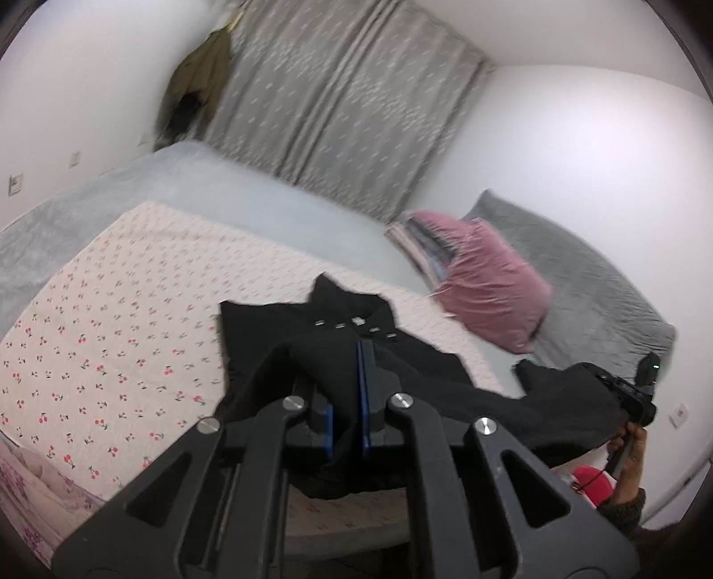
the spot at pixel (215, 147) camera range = 1975mm
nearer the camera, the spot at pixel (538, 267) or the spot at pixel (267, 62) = the spot at pixel (538, 267)
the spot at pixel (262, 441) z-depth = 63mm
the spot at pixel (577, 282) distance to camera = 1053mm
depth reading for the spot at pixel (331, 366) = 102mm
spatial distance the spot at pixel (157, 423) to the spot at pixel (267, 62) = 2557mm
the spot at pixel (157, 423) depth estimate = 251mm
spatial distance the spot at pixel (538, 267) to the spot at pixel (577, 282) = 289mm
